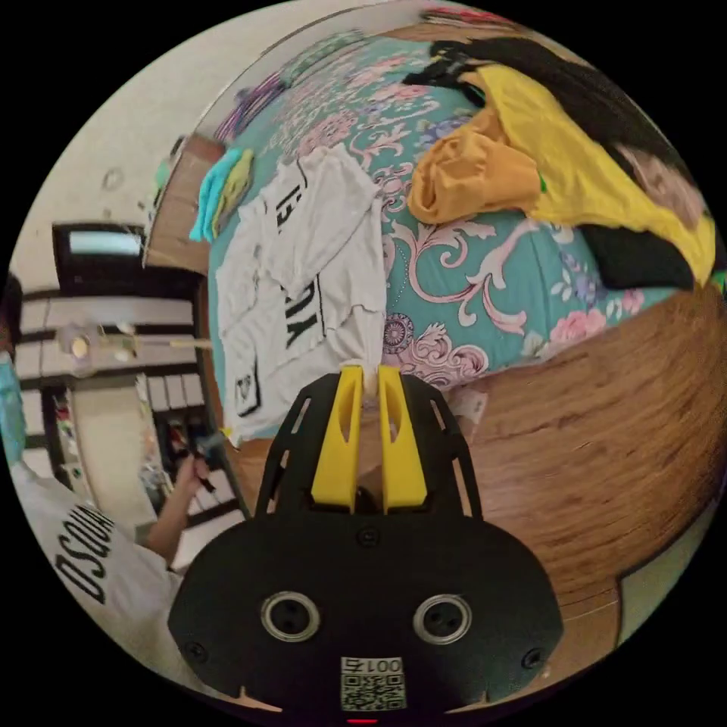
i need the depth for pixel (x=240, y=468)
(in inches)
76.8 in
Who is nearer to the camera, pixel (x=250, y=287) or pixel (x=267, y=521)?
pixel (x=267, y=521)
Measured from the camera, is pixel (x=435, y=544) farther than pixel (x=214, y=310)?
no
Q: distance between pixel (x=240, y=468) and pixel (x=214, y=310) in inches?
81.2 in
